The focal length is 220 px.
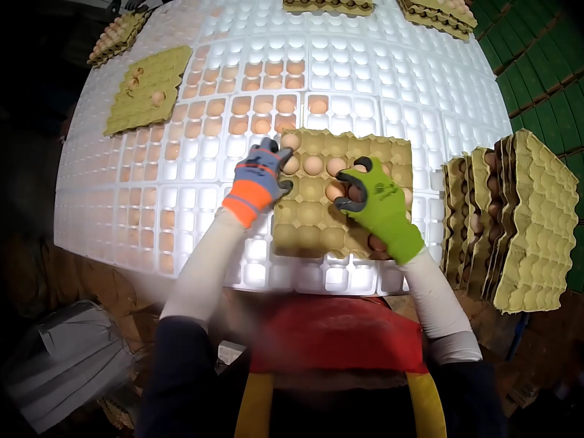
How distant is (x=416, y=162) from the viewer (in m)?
0.47

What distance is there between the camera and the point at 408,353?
20.4cm

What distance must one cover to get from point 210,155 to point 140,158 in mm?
238

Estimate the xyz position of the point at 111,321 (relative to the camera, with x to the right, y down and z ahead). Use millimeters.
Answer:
(-1652, 931, 1382)

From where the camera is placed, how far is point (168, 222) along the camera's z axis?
0.51 m

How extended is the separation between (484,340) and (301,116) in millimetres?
1964

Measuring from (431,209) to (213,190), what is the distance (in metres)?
0.56

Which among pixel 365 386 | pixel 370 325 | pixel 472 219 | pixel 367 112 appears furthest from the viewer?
pixel 367 112

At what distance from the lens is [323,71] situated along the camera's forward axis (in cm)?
49.5

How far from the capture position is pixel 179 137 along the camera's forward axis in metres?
0.51

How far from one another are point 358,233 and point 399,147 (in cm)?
21.6

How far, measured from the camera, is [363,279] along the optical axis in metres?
0.47

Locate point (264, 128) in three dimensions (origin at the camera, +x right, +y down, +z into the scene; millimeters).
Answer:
(-70, -226, 525)

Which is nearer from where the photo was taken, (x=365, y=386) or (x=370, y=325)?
(x=365, y=386)

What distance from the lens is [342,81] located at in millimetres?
492

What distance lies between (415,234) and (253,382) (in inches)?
11.65

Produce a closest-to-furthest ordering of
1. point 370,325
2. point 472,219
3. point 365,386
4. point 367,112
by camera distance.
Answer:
point 365,386
point 370,325
point 472,219
point 367,112

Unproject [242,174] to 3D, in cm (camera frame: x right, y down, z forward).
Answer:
(-8.4, -7.5, 36.8)

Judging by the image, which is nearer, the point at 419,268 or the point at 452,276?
the point at 419,268

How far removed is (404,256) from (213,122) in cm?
52.3

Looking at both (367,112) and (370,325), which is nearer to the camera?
(370,325)

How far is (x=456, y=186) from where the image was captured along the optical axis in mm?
396

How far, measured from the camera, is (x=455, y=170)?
40.0 cm
